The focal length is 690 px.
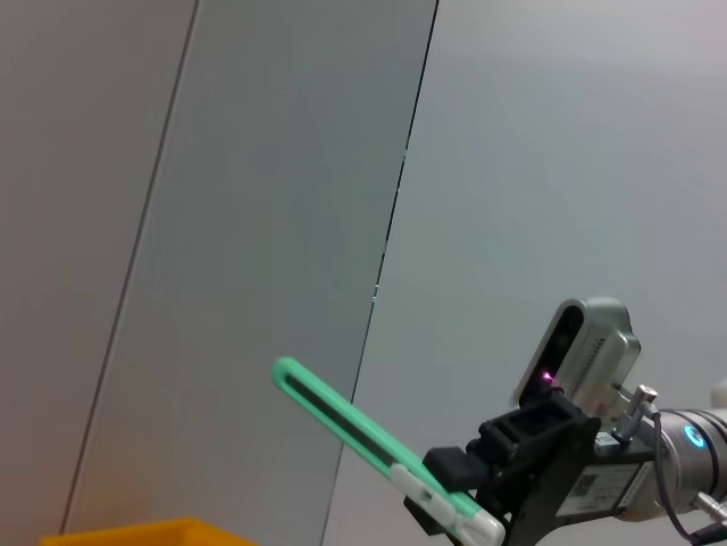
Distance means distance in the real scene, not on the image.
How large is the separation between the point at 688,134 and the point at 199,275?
521 millimetres

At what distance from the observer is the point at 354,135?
0.725 metres

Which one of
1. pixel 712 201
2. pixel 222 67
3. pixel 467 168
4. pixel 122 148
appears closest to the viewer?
pixel 122 148

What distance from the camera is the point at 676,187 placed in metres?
0.718

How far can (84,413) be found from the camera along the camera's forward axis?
46.0cm

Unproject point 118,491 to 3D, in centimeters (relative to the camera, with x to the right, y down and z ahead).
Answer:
(-16.9, 15.4, 49.7)

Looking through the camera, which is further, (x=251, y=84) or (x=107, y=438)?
(x=251, y=84)

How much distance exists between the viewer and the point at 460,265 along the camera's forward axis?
78.7 cm

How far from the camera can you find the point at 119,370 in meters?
0.481

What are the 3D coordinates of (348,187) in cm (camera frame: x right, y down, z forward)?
(-0.8, -9.4, 72.7)

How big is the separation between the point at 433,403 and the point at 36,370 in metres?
0.456

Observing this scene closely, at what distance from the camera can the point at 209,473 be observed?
587mm

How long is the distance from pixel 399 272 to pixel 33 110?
1.581 ft

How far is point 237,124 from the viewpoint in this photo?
55.9 centimetres

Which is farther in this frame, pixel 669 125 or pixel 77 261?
pixel 669 125

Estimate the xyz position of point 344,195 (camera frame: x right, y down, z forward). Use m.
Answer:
(-0.012, -0.085, 0.722)

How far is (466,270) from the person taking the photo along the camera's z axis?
0.784 meters

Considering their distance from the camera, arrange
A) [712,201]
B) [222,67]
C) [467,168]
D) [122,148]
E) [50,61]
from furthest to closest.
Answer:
[467,168] → [712,201] → [222,67] → [122,148] → [50,61]

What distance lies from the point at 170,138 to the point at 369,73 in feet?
0.996

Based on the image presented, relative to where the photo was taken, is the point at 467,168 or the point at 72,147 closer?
the point at 72,147

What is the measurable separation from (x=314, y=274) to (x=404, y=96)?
10.42 inches

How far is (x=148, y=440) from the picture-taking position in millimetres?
516

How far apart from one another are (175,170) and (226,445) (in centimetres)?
24.5
